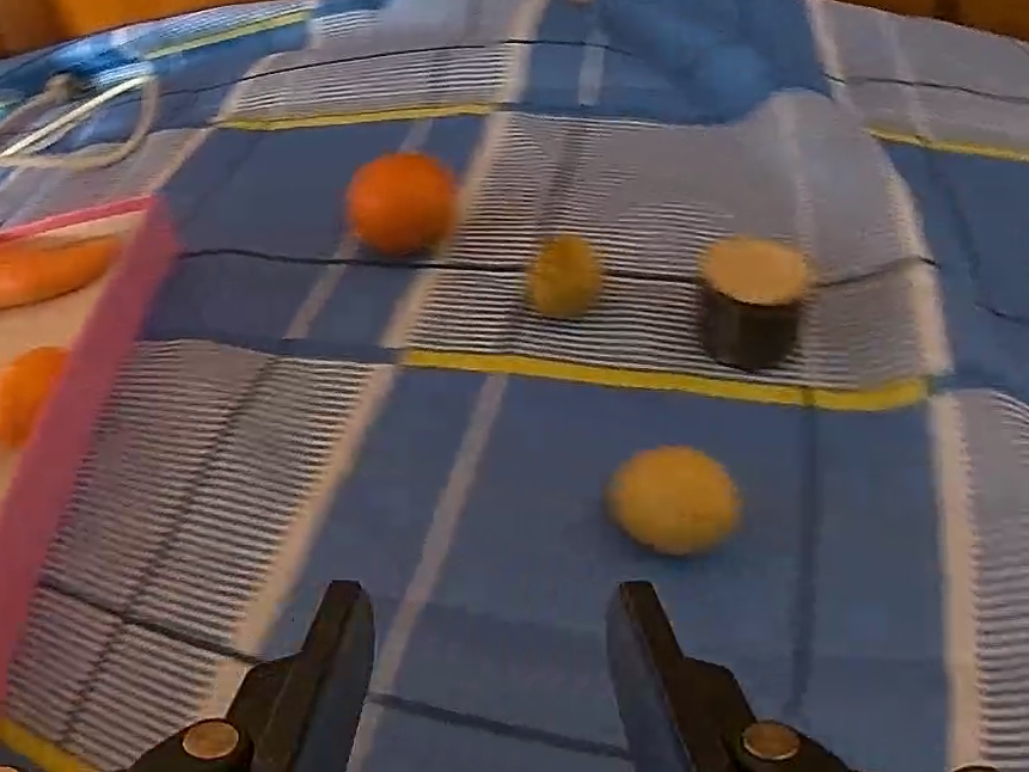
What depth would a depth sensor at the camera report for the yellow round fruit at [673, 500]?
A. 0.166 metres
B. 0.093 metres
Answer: A
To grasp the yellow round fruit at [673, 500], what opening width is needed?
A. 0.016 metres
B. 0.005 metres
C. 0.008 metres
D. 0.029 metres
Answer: D
